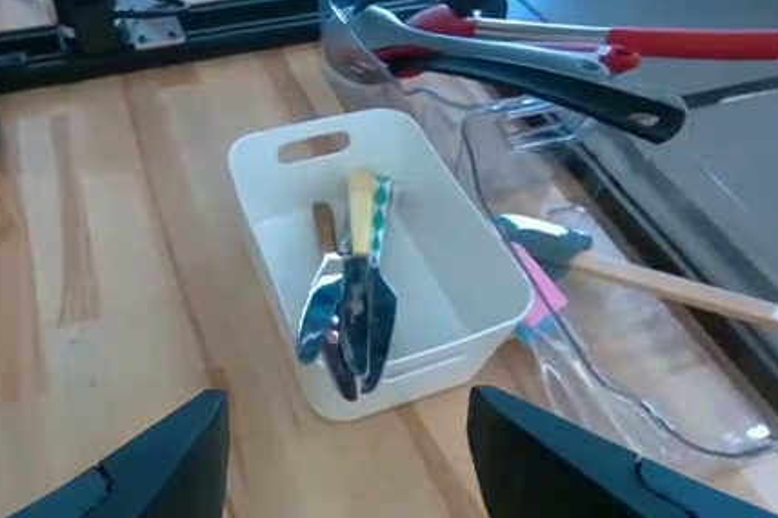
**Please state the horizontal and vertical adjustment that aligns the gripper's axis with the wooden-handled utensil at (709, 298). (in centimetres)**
right by 22.8 cm, then down by 5.6 cm

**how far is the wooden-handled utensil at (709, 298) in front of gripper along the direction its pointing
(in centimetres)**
roughly 23.4 cm

